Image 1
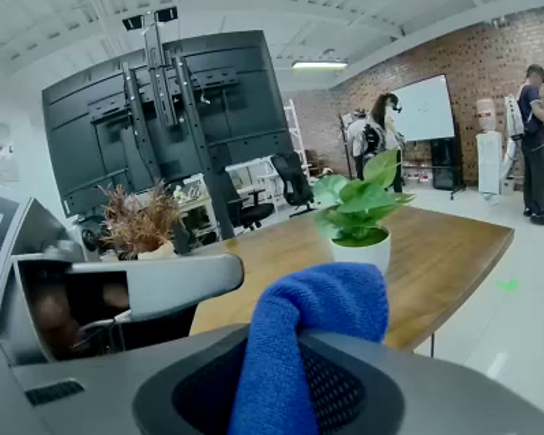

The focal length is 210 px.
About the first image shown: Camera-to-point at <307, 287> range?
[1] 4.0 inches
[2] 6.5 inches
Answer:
1
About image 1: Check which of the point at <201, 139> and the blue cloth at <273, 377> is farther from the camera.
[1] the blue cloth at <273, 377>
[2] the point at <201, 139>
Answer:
2
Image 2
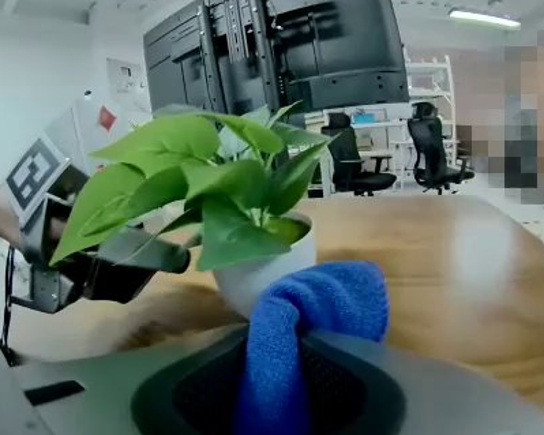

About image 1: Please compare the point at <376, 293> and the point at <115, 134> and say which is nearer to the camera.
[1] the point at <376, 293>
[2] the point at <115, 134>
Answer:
1
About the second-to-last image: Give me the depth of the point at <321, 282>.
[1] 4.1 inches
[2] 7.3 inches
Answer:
1
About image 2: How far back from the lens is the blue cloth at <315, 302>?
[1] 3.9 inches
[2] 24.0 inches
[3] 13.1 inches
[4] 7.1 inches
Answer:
1
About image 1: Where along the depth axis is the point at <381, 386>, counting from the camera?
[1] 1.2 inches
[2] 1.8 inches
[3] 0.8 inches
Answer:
2
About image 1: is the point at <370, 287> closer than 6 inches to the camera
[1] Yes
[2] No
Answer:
1
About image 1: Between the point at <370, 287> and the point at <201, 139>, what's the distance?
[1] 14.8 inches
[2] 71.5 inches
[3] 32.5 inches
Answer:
3
